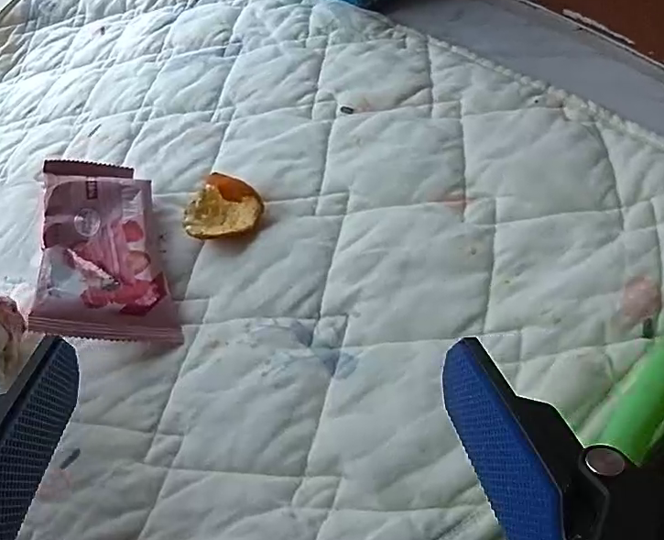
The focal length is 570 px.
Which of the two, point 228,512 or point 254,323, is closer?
point 228,512

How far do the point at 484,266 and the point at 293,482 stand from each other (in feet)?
0.413

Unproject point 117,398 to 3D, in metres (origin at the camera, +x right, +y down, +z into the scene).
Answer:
(-0.107, 0.068, 0.271)

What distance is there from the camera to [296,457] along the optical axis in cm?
23.0

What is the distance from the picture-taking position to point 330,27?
1.282 ft

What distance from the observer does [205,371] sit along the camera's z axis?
266 millimetres

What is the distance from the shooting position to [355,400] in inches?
9.31

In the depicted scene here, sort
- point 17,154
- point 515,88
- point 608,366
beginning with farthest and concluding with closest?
point 17,154 → point 515,88 → point 608,366

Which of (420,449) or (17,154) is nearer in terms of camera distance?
(420,449)

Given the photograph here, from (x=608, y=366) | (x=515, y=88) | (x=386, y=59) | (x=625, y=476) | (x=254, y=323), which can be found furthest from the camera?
(x=386, y=59)

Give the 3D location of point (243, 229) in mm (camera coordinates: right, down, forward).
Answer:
(-48, -22, 301)

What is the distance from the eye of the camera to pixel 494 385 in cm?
10.4

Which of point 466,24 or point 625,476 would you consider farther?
point 466,24

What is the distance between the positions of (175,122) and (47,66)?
261 millimetres

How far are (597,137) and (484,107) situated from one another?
69 millimetres

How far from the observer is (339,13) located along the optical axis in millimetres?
392

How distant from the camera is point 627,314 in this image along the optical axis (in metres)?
0.215

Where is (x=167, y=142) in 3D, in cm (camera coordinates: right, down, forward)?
(-11.5, -8.8, 37.7)

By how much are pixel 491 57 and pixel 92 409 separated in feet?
1.035

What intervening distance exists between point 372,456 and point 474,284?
87mm

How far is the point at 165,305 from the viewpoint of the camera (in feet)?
0.947

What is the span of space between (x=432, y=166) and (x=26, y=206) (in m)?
0.302

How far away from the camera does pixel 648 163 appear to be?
0.249 meters
